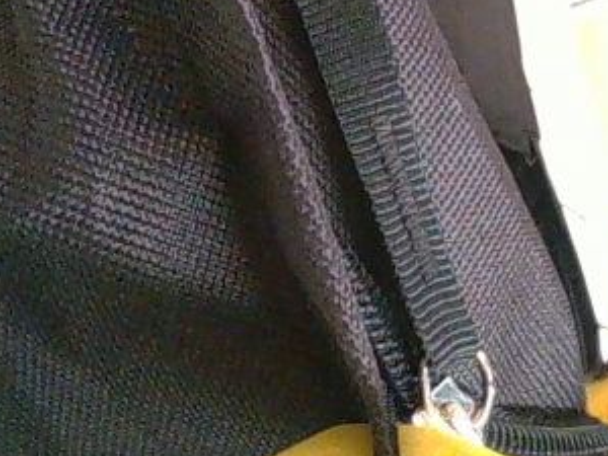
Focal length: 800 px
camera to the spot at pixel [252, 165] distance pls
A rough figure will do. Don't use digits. Nine centimetres.
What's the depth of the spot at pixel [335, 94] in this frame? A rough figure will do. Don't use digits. Eight centimetres.
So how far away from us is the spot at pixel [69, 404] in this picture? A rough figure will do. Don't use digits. Ten centimetres.
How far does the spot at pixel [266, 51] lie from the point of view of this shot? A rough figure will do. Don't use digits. Eight centimetres.
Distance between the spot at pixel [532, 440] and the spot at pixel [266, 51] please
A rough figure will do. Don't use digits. Six centimetres.
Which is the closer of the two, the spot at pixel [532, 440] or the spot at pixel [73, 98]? The spot at pixel [73, 98].
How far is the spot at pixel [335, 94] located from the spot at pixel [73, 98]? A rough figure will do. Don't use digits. Three centimetres.
